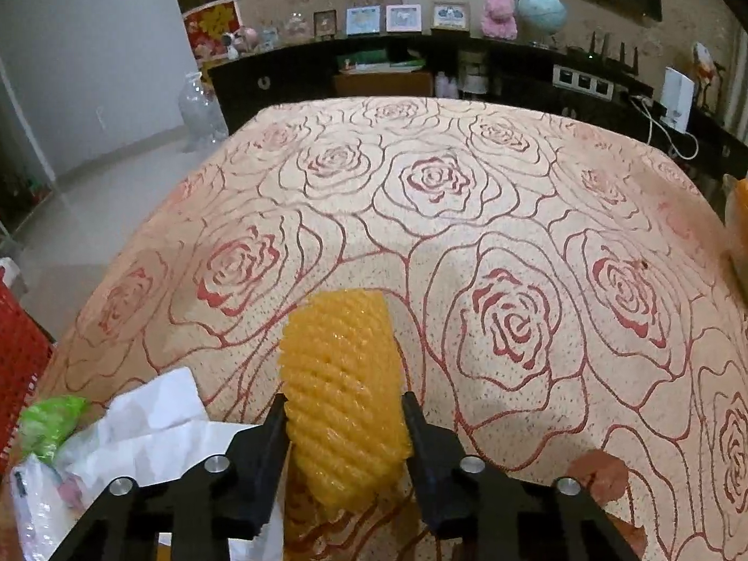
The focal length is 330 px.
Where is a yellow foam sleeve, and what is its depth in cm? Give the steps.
Position in the image: (340, 363)
Edge pixels: (285, 408), (400, 394)
Size in the image = √((400 - 285)² + (408 - 394)²) = 116 px
True size ≈ 3.9 cm
Distance from the camera = focal length × true size / size in the image = 330 × 3.9 / 116 = 11.1 cm
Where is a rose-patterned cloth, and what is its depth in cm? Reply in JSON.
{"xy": [551, 269], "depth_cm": 17.0}
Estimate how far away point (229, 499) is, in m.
0.067
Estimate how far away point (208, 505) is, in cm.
6.1
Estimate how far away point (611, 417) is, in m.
0.113
